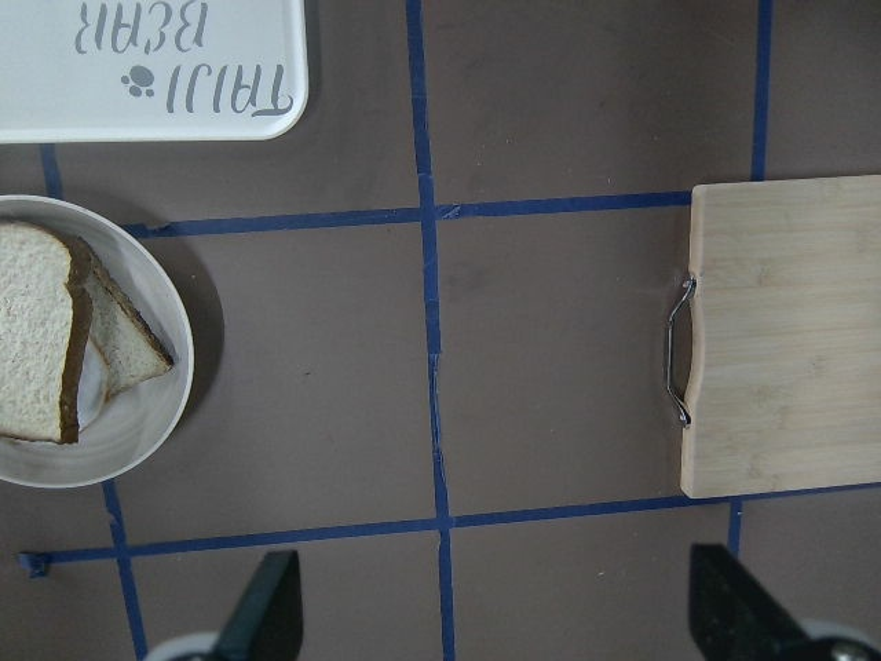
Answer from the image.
[INFO] lateral correction for the plate @ (127,430): left
[INFO] lateral correction for the bread @ (44,267): left
[INFO] depth at the plate @ (127,430): 450 mm
[INFO] fingertips to the bread @ (44,267) along approach axis: 245 mm
